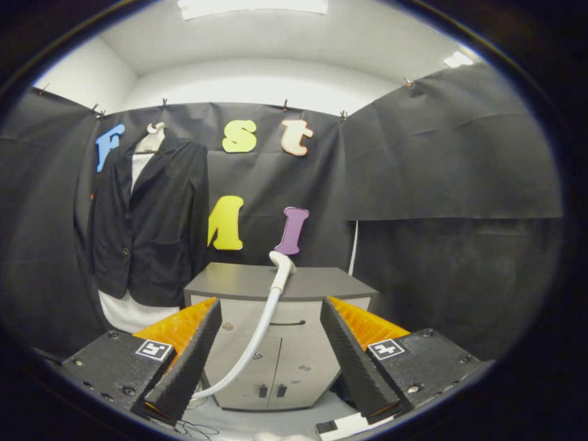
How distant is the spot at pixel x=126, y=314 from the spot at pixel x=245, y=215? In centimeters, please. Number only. 80.2
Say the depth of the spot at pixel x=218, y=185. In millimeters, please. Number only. 978
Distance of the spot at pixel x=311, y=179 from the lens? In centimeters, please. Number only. 106.9
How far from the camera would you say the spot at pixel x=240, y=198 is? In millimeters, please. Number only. 1007
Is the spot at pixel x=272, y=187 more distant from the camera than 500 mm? Yes.
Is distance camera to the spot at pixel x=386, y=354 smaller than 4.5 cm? No.
